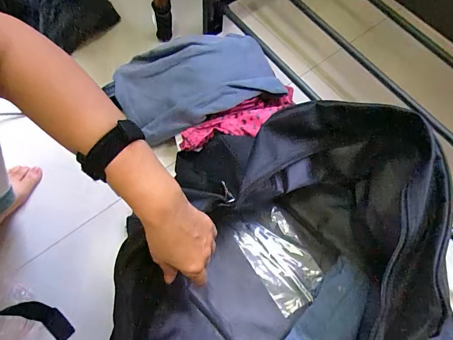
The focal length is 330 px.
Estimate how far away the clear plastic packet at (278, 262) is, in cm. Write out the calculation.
Edge pixels: (246, 222), (302, 307)
Actual size ≈ 17.9 cm
Apparent size = √((302 - 246)² + (307 - 222)²) = 102 px
Distance from the camera = focal length × actual size / apparent size = 330 × 17.9 / 102 = 57.9 cm
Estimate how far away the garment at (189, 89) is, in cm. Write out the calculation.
Edge pixels: (121, 109), (262, 51)
Actual size ≈ 29.0 cm
Apparent size = √((262 - 121)² + (109 - 51)²) = 152 px
Distance from the camera = focal length × actual size / apparent size = 330 × 29.0 / 152 = 63.0 cm
